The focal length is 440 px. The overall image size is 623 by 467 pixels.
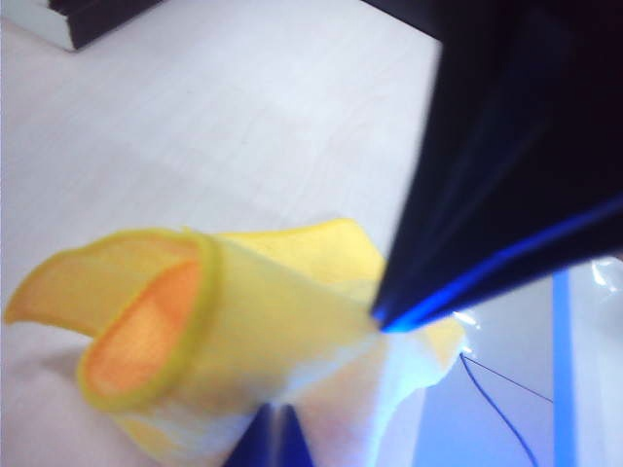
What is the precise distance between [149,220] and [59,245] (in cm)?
4.9

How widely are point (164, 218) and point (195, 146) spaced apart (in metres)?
0.07

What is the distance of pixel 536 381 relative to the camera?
29.6cm

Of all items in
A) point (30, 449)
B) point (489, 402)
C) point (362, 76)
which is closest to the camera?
point (30, 449)

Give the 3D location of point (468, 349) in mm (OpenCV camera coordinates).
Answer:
(98, 76, 292)

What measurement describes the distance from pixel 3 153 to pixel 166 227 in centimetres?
10.5

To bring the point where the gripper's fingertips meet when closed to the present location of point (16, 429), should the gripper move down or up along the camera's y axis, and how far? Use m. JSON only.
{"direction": "down", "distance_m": 0.046}

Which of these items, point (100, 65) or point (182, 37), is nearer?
point (100, 65)

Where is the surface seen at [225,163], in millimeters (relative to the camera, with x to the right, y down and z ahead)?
(-67, -50, 315)

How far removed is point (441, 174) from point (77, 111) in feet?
0.96

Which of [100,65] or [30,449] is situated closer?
[30,449]

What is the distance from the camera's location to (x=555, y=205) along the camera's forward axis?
66mm

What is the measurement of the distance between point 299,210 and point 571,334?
0.739ft

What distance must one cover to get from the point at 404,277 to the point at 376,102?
1.167ft

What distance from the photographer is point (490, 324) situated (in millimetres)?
311

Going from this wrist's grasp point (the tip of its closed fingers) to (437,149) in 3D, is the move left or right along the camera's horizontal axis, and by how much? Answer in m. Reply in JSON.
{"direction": "right", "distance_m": 0.032}

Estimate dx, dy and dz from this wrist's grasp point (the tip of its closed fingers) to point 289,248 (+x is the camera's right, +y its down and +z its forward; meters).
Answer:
(-0.010, -0.029, 0.187)

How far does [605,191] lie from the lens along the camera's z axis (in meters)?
0.06

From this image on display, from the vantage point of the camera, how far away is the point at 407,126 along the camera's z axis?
16.19 inches

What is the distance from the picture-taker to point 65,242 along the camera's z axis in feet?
0.80

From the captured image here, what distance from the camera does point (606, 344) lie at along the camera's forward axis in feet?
1.10

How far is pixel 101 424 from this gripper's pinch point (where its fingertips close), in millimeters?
146

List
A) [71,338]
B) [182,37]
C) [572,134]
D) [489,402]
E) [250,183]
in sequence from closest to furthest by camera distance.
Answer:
[572,134], [71,338], [489,402], [250,183], [182,37]

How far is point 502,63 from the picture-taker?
72mm

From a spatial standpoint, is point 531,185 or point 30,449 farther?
point 30,449

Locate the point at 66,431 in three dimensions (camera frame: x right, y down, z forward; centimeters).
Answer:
(-11.1, 8.7, 19.5)

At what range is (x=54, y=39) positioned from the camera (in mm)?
327
